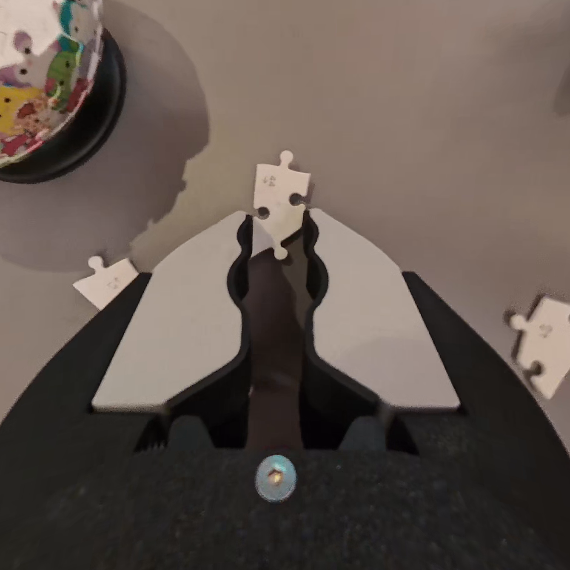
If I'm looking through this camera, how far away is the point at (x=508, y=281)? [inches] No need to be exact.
Maybe 6in.
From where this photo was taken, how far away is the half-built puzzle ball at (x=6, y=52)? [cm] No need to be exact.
Maybe 8cm.
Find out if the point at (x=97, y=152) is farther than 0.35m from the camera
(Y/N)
N
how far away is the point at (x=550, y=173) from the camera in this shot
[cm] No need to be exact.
Depth: 14cm.
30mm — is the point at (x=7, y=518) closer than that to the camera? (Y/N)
N
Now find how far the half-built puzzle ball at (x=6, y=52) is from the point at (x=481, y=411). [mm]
roughly 137mm
